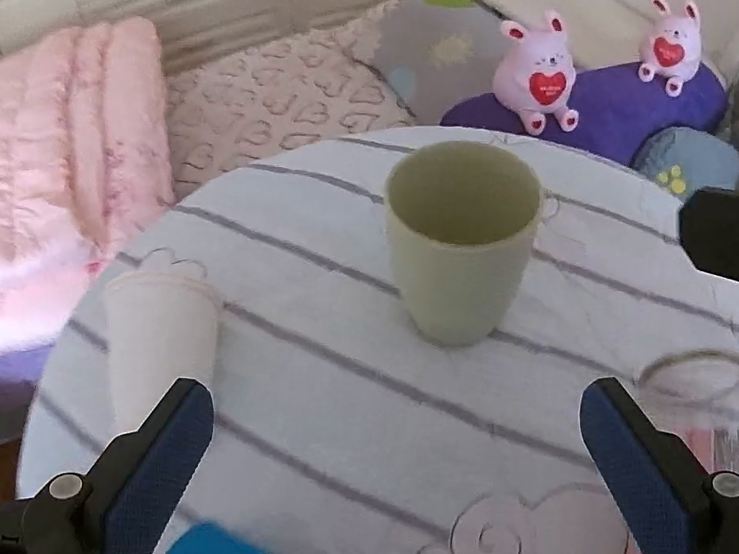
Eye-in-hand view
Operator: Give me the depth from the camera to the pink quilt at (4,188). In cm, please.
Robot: approximately 64.2 centimetres
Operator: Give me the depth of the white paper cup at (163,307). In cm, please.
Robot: approximately 23.2 centimetres
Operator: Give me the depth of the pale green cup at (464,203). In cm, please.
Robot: approximately 25.8 centimetres
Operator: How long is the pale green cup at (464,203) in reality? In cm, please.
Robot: approximately 11.2 centimetres
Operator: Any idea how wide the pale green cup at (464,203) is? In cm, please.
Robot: approximately 6.7 centimetres
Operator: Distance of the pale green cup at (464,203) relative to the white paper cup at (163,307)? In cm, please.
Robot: approximately 16.7 centimetres
